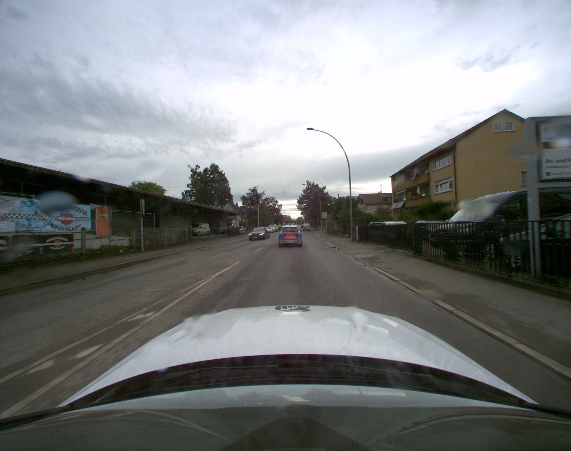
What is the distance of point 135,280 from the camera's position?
646cm

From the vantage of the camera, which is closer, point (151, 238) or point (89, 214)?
point (89, 214)

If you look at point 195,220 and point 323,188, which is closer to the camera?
point 195,220

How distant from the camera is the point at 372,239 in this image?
14.4 m

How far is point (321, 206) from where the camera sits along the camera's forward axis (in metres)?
53.6

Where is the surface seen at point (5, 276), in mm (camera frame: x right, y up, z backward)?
(-9339, -1695, -7022)

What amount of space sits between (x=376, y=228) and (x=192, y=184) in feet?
208

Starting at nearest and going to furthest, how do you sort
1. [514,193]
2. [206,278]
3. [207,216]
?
[206,278] < [514,193] < [207,216]

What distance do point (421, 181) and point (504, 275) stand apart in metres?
26.6

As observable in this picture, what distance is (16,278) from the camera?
6.79 metres

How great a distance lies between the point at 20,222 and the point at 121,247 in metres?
4.98

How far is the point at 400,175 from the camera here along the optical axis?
112ft

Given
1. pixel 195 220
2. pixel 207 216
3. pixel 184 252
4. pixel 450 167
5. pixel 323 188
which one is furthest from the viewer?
pixel 323 188

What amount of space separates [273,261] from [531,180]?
786 cm

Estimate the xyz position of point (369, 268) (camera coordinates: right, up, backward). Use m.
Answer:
(2.82, -1.52, -7.51)

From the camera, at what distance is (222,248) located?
1575 cm

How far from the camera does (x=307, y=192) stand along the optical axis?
2180 inches

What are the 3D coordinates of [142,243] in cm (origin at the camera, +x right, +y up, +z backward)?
(-933, -121, -1355)

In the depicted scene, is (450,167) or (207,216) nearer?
(450,167)

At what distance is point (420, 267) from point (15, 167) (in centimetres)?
1612

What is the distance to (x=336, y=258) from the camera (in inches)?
373

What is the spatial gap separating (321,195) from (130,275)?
155 ft

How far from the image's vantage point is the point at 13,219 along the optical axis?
27.6ft
